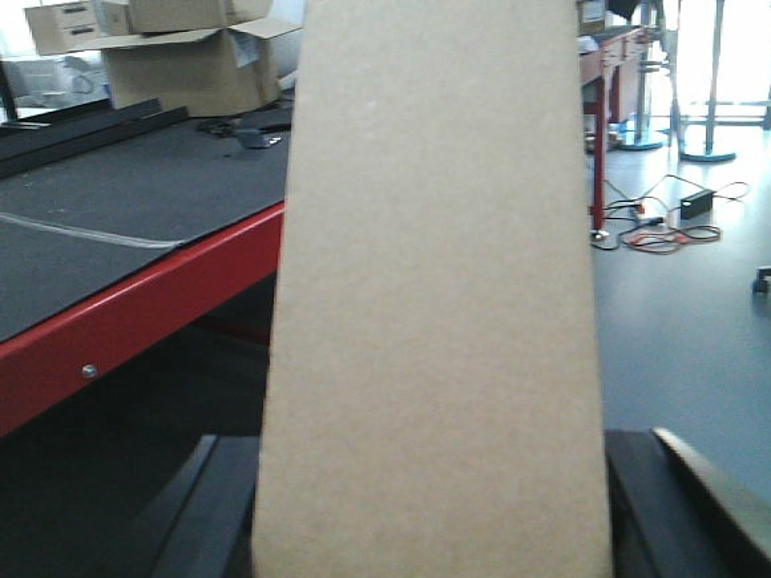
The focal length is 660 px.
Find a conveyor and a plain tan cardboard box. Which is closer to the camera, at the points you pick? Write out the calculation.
Conveyor: pixel (120, 213), depth ≈ 128.9 cm
Plain tan cardboard box: pixel (434, 320), depth ≈ 8.9 cm
Comparison: 8.9 < 128.9
Closer to the camera: plain tan cardboard box
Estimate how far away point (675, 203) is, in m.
3.085
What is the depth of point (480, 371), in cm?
8.7
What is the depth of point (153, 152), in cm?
174.6
